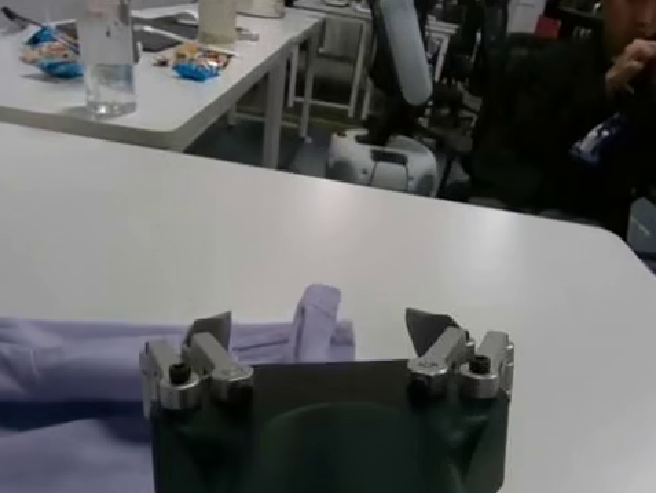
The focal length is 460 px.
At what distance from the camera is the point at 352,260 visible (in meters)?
0.42

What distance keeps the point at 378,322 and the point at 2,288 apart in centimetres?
27.7

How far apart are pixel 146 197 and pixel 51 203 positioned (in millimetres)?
85

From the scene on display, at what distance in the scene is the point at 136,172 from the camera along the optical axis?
514 mm

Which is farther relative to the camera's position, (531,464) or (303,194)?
(303,194)

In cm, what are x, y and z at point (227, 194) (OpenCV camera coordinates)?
(-10.9, -5.6, 49.8)

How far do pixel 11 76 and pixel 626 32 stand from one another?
4.535 feet

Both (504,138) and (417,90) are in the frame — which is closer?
(504,138)

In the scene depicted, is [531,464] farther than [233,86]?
No

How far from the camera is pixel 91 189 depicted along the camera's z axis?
0.47m

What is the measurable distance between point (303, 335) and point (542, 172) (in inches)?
44.70

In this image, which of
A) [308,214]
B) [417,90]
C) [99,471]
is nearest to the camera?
[99,471]

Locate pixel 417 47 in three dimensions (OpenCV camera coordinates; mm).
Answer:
(394, -876, 2017)

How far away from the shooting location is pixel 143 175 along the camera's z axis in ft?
1.67

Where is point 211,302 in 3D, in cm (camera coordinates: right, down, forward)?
(-8.9, 4.2, 34.6)

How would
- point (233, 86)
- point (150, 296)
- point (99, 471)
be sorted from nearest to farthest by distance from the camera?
point (99, 471) → point (150, 296) → point (233, 86)

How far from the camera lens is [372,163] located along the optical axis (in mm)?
2169

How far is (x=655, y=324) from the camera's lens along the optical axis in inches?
15.71

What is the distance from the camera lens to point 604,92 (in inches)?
45.57

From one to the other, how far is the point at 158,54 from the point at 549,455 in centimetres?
107.9

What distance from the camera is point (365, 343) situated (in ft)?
1.08

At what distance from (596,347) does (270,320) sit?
0.852 feet

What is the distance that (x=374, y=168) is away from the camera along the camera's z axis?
2155 millimetres
